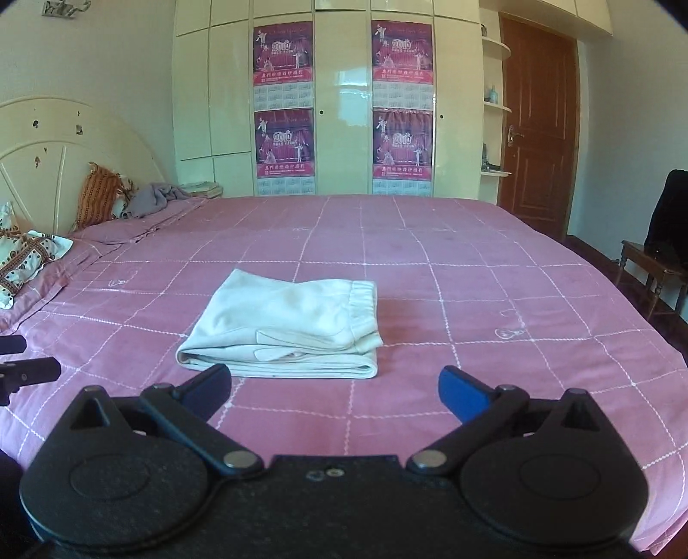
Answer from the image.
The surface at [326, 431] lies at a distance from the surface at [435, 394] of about 14.5 cm.
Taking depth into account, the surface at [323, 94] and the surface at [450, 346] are 181.2 cm apart.
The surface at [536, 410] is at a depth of 7.8 cm.
